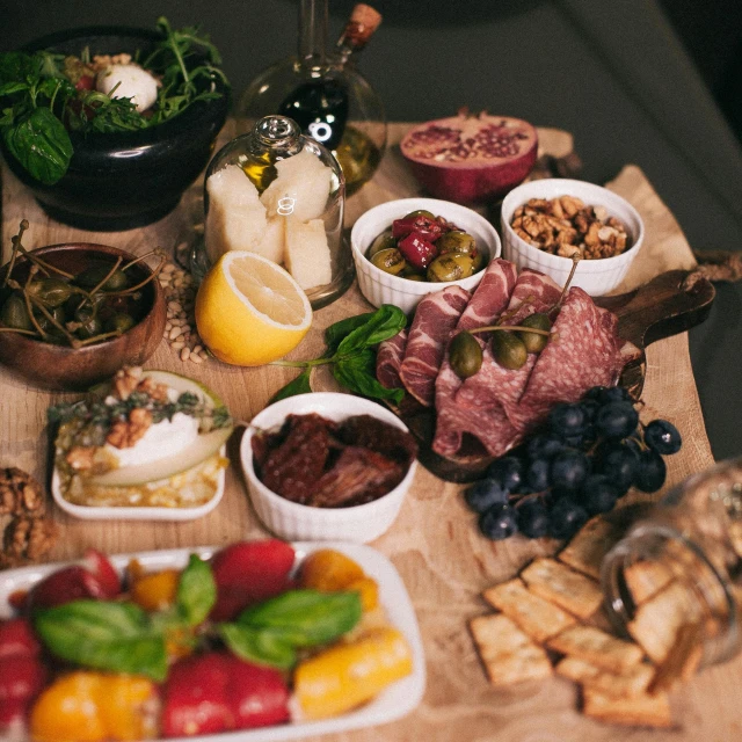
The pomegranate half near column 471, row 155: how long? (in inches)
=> 3.4 in
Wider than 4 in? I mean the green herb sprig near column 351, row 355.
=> no
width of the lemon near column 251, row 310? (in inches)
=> 2.5 in
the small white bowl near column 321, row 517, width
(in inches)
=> 3.3 in
